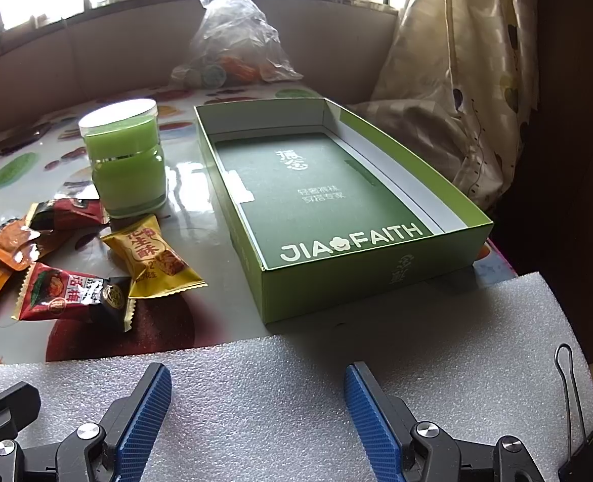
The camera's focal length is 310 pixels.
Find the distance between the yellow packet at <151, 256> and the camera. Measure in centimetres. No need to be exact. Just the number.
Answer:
14
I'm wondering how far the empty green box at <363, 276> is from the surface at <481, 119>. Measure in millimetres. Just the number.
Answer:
564
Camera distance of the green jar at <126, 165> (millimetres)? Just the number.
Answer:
174
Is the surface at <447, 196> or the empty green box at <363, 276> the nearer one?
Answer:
empty green box at <363, 276>
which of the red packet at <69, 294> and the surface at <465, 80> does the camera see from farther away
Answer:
surface at <465, 80>
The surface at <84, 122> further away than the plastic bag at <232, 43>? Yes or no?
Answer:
No.
